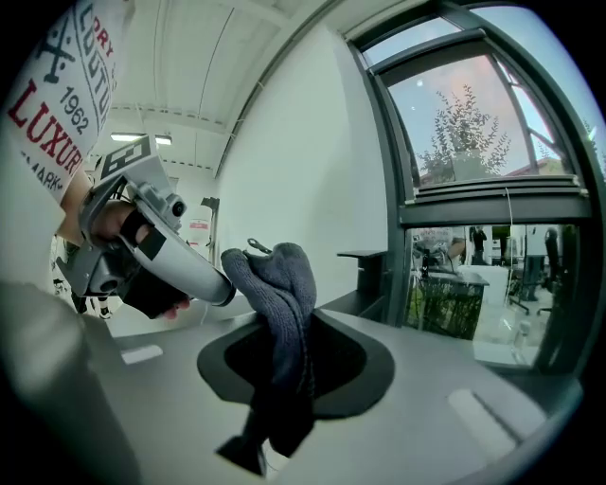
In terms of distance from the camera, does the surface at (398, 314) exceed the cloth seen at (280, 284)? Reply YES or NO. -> YES
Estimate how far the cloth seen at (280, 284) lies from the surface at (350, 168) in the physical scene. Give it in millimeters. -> 335 mm
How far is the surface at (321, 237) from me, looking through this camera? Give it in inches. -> 15.2 in
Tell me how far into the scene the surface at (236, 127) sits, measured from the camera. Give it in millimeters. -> 1921 mm
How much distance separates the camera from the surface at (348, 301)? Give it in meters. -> 0.159 m
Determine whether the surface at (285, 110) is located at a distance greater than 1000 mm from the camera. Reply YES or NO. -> NO
